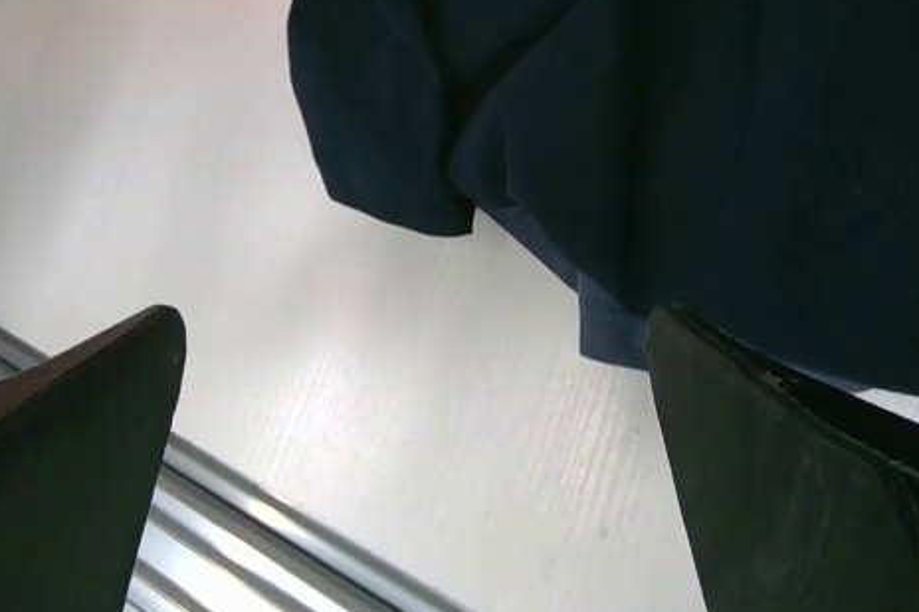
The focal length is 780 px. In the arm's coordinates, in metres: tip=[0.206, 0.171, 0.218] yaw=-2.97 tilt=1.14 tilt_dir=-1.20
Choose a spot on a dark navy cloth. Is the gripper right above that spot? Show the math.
Dark navy cloth: pixel (700, 2)
Going straight down, the gripper lands at: (609, 359)
Gap right in the image: about 0.052 m
Gap up in the image: about 0.112 m
Image right, in the arm's axes = (cos(yaw), sin(yaw)) = (cos(-2.97), sin(-2.97)) = (-0.985, -0.171)
Image up, in the arm's axes = (-sin(yaw), cos(yaw)) = (0.171, -0.985)
Move = gap right * image right + gap up * image up = 0.052 * (-0.985, -0.171) + 0.112 * (0.171, -0.985) = (-0.032, -0.119) m
Target = tip + move = (0.206, 0.171) + (-0.032, -0.119) = (0.174, 0.052) m
Distance to move = sqrt((-0.032)^2 + (-0.119)^2) = 0.123 m
Lined up (within 0.02 m)? 0.123 >= 0.02, so no
